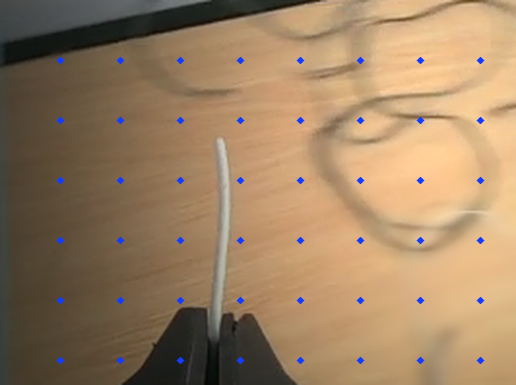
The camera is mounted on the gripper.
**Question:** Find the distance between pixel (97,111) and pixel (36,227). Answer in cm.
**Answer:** Approx. 11.0 centimetres

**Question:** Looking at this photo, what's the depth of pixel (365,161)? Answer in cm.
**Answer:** Approx. 61.8 centimetres

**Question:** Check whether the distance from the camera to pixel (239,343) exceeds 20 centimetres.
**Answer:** Nope

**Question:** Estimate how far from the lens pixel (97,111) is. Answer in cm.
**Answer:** Approx. 57.7 centimetres

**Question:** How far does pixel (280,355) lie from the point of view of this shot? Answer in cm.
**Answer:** Approx. 51.6 centimetres

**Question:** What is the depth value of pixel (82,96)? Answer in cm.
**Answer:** Approx. 58.1 centimetres

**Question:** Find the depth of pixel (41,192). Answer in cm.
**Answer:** Approx. 53.2 centimetres

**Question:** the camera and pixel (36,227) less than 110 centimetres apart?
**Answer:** Yep

